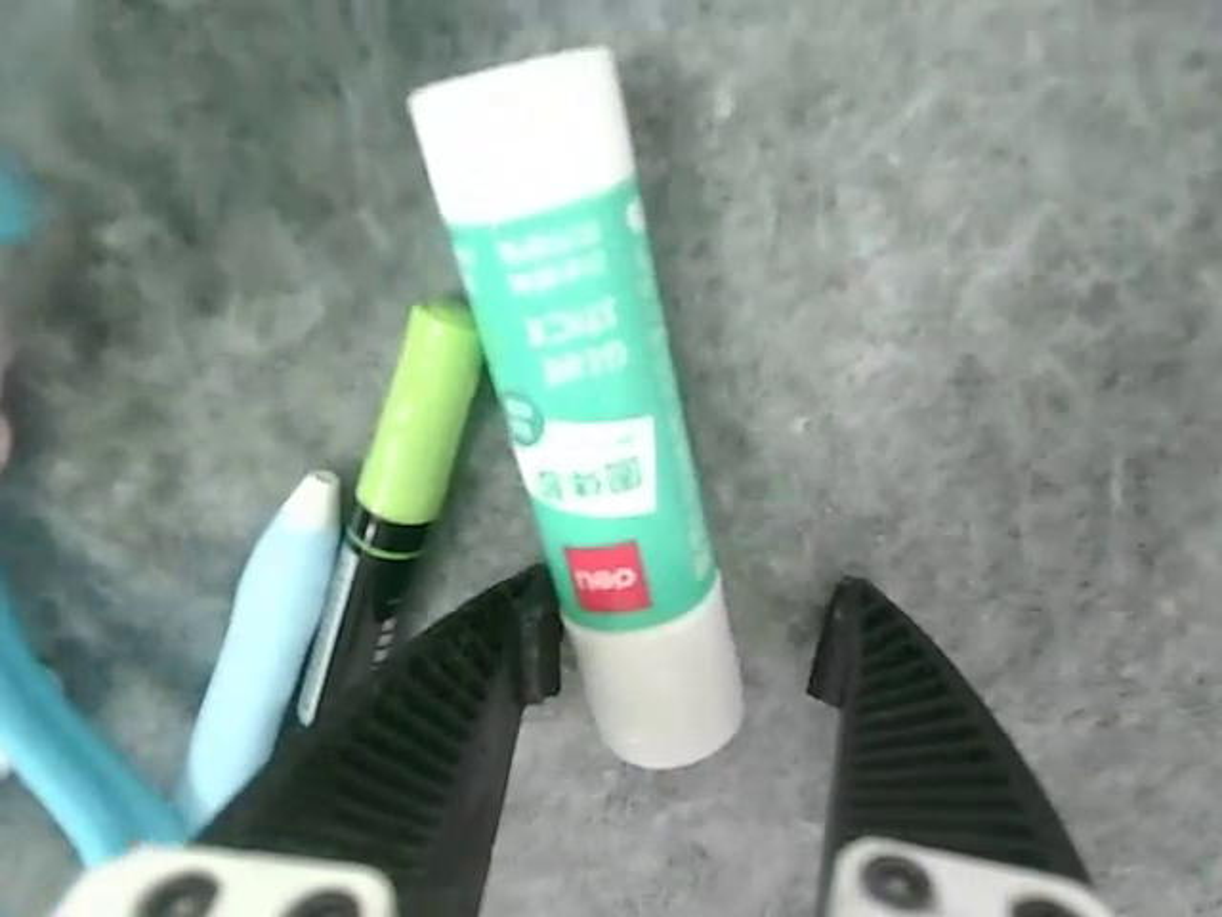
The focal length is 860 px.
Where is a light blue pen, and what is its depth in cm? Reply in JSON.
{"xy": [258, 633], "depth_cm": 10.9}
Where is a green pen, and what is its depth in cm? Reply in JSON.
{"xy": [403, 480], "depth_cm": 10.0}
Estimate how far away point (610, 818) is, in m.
0.14
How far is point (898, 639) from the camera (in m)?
0.10
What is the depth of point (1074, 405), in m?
0.11
